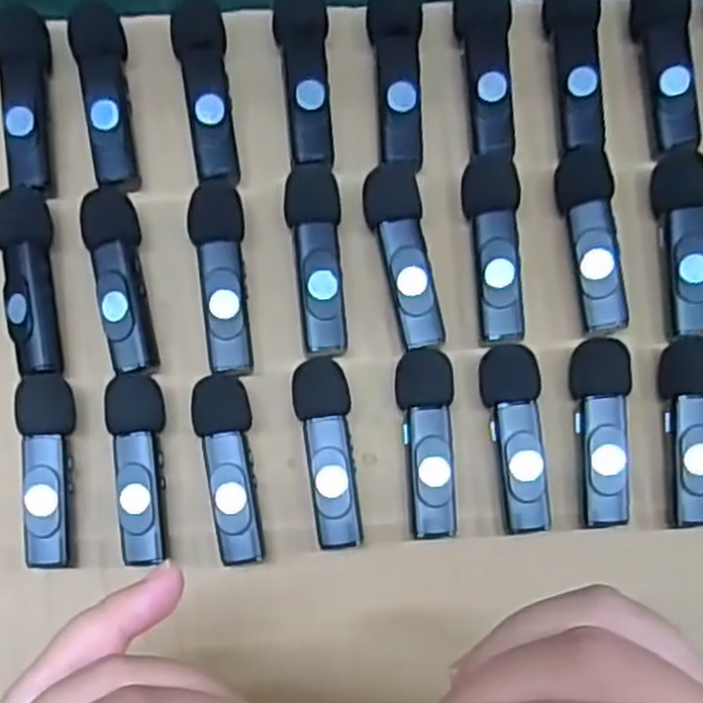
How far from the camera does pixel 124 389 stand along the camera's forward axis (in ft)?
0.888

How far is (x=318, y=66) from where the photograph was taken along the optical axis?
0.311m

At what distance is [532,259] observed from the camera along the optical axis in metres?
0.312

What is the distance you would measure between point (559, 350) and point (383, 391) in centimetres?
6.4

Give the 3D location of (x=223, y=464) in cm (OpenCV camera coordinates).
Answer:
(-4.4, 3.9, 26.5)

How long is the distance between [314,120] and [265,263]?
0.051 metres

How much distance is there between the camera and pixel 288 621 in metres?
0.264

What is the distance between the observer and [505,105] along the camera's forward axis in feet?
1.021

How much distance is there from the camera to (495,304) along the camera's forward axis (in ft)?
0.954

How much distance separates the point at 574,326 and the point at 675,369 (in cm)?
3.8

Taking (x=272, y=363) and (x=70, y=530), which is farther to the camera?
(x=272, y=363)

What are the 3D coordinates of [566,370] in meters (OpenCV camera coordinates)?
(0.075, 0.009, 0.295)

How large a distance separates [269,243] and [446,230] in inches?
2.54

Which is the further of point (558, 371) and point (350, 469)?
point (558, 371)

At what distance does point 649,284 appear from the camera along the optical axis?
12.33 inches

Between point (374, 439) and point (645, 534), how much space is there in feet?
0.334

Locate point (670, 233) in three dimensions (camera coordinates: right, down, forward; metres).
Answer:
(0.111, -0.037, 0.307)

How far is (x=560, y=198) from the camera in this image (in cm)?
31.0

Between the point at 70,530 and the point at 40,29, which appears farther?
the point at 40,29

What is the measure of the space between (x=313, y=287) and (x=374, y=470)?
6.7 cm

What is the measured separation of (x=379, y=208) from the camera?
0.301 metres
